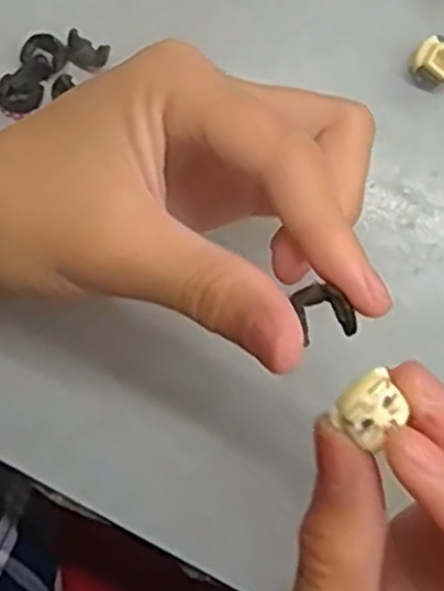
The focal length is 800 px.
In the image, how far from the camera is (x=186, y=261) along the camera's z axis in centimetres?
18.6

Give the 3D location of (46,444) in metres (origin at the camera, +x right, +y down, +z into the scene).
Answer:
(-0.057, 0.047, 0.281)

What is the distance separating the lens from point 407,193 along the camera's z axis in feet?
0.91

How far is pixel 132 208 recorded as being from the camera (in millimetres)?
193

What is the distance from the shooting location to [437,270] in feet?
0.90

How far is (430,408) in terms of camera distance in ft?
0.56

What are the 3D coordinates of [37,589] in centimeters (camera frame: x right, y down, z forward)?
(-9.8, 15.7, 47.9)

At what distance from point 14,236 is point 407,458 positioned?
0.10 metres

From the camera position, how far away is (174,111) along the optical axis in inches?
7.68

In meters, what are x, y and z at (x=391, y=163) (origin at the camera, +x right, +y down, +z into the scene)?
(0.060, -0.047, 0.277)

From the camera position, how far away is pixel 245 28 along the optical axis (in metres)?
0.28

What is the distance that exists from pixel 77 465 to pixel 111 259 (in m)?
0.11

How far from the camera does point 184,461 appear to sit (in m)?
0.28

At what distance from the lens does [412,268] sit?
0.27 meters

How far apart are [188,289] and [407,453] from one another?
2.32 inches
